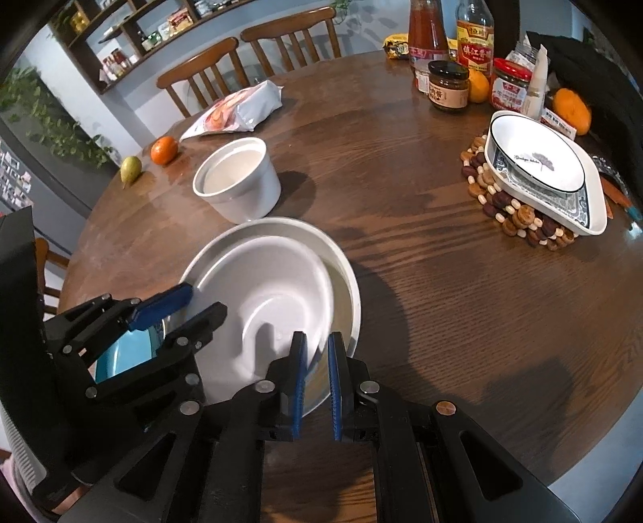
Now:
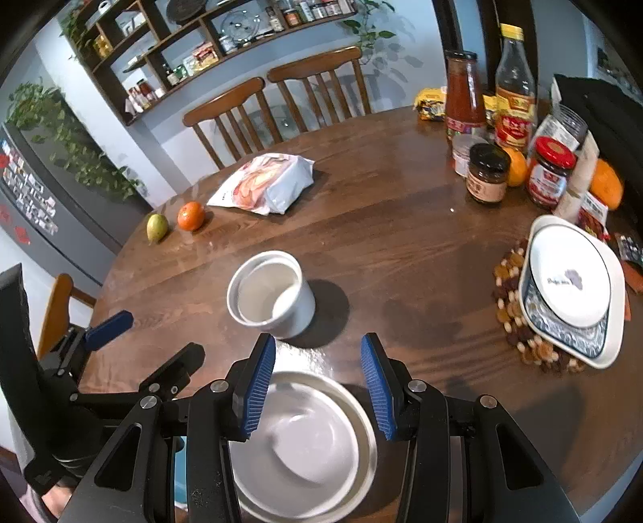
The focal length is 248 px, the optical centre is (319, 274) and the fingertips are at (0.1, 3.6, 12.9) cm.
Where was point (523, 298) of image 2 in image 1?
[491, 163]
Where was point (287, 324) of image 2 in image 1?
[252, 196]
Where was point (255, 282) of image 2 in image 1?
[221, 170]
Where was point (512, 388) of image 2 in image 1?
[498, 257]
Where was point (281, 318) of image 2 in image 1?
[243, 183]
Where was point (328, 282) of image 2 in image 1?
[295, 172]
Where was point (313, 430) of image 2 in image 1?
[285, 311]
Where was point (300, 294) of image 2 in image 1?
[265, 169]
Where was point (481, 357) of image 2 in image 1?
[459, 225]
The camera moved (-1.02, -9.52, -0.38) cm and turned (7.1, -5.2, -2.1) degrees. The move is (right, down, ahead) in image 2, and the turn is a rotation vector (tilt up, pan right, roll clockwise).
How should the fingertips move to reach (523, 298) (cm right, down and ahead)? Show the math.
In image 1: (491, 163)
Lens distortion: too large to triangulate
Estimated depth ≈ 16.6 cm
Right of the camera ≈ 18.4 cm
Down from the camera ≈ 2.1 cm
Offset = (right, down, depth) − fingertips = (18.4, 2.1, 16.6) − (0.1, 3.6, 12.9) = (18.3, -1.5, 3.7) cm
Between the fingers? no
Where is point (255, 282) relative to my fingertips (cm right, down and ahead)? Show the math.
In image 1: (221, 170)
Lens distortion: too large to triangulate
Estimated depth ≈ 27.2 cm
Right of the camera ≈ -7.2 cm
Down from the camera ≈ 0.9 cm
Offset = (right, down, depth) − fingertips = (-7.2, 0.9, 27.2) − (0.1, 3.6, 12.9) = (-7.3, -2.7, 14.3) cm
Between the fingers? no
